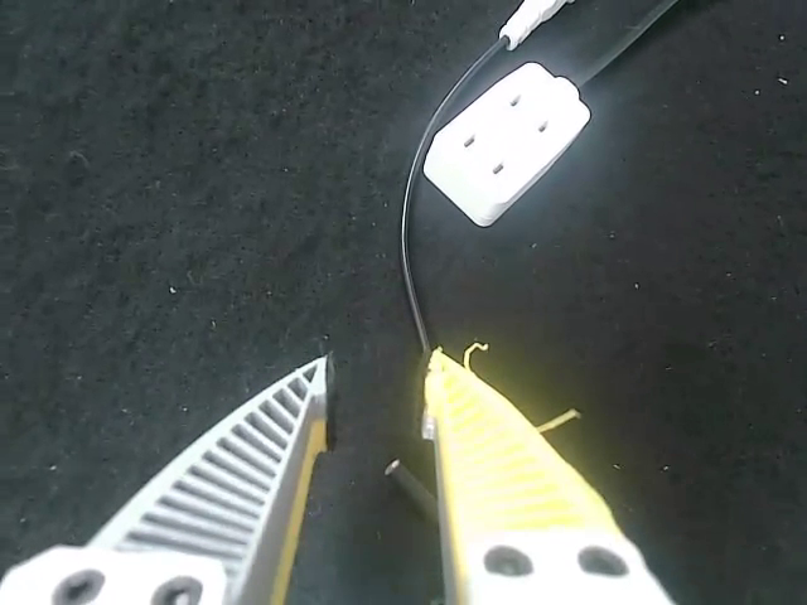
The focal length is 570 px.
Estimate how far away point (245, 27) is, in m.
0.196
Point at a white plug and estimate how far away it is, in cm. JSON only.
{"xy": [499, 145], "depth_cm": 16.9}
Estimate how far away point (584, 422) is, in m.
0.166
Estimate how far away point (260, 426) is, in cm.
11.1
